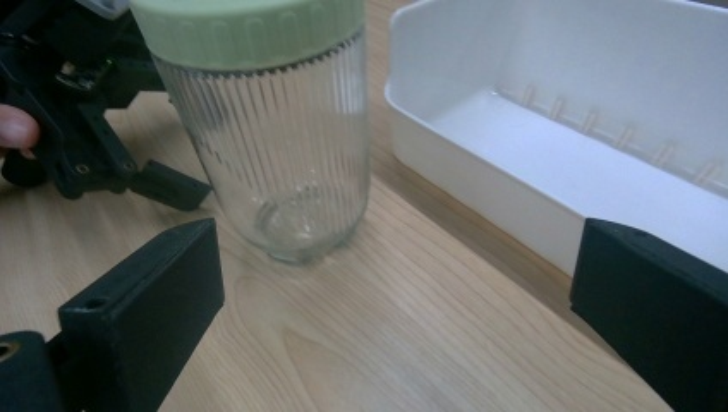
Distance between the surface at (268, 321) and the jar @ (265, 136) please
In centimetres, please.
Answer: I get 10.0 centimetres.
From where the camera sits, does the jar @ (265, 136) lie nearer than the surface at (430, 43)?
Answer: Yes
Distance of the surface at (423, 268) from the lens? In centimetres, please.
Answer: Around 20.3 centimetres.
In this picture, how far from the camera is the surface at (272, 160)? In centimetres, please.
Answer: The depth is 14.1 centimetres.
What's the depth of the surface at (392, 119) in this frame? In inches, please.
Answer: Close to 9.0 inches.
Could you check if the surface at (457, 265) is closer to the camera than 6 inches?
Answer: No
